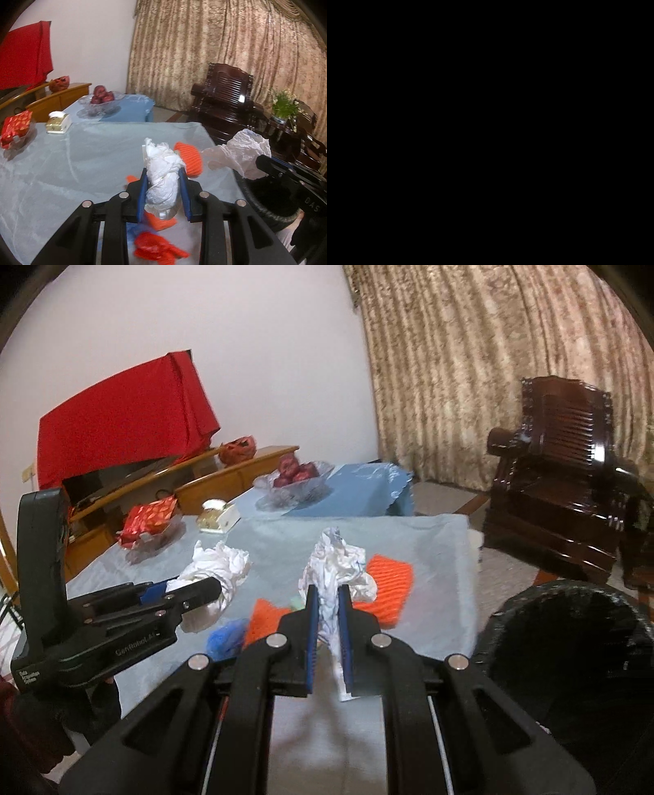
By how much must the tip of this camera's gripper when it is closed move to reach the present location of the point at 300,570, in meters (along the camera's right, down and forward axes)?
(-0.052, 0.033, 0.326)

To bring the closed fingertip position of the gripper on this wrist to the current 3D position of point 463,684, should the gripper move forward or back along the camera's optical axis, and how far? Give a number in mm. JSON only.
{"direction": "back", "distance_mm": 77}

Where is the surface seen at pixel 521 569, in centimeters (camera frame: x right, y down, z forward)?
(95.1, 18.3, 95.0)

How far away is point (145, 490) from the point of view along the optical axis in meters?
1.290

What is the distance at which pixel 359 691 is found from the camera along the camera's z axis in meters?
0.065

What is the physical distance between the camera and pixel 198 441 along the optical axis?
46.42 inches

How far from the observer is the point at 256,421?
172.7 cm

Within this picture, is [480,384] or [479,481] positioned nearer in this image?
[480,384]

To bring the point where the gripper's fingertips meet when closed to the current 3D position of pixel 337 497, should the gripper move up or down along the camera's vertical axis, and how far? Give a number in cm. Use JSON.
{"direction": "up", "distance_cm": 14.6}

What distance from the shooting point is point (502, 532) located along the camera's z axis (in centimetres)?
105.3

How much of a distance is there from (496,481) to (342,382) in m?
1.702

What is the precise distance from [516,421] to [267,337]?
2017 mm

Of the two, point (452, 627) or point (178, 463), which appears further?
point (178, 463)

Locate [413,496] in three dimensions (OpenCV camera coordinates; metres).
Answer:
(0.708, -0.295, 1.963)

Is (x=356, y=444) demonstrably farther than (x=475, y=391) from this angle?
Yes

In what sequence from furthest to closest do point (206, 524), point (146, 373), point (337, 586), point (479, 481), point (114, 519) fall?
point (479, 481) > point (114, 519) > point (146, 373) > point (206, 524) > point (337, 586)

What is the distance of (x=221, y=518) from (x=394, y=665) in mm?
687

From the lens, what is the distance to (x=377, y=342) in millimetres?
1931

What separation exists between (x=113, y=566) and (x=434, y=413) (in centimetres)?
239.0

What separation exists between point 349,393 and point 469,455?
1244 mm

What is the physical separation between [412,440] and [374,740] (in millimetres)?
2406

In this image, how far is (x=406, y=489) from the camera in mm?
1058

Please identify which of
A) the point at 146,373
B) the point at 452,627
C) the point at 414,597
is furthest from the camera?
the point at 146,373

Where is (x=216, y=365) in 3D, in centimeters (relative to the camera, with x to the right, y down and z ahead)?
(-80.6, -120.1, 137.1)

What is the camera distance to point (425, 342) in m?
1.562

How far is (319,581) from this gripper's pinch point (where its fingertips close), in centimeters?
1.2

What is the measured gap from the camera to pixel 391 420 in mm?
2273
